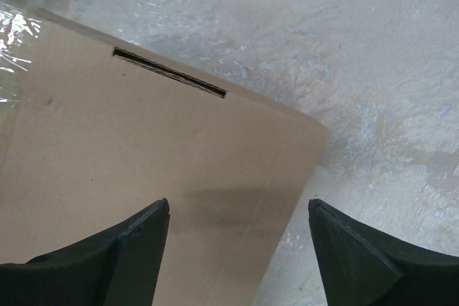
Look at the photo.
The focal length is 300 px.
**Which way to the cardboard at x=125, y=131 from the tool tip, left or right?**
left

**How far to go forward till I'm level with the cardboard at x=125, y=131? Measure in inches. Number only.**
1.1

